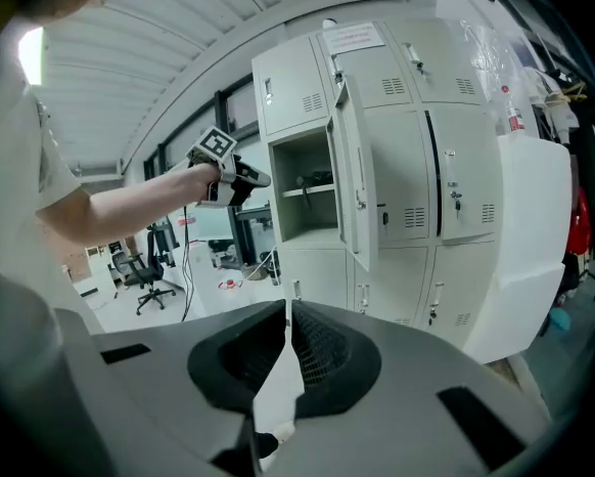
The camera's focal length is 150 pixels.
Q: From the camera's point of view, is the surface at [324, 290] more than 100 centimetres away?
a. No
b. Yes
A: a. No
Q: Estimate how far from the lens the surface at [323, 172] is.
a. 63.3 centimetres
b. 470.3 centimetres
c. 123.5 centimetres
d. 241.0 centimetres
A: a. 63.3 centimetres
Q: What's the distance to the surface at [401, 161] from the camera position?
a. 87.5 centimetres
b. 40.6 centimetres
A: b. 40.6 centimetres
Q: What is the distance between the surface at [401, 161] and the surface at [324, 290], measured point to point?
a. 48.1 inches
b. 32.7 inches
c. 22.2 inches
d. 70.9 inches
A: c. 22.2 inches
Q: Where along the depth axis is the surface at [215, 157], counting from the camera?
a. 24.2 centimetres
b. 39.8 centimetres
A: a. 24.2 centimetres
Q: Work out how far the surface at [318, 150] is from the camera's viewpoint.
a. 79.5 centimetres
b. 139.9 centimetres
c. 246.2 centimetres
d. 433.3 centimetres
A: a. 79.5 centimetres
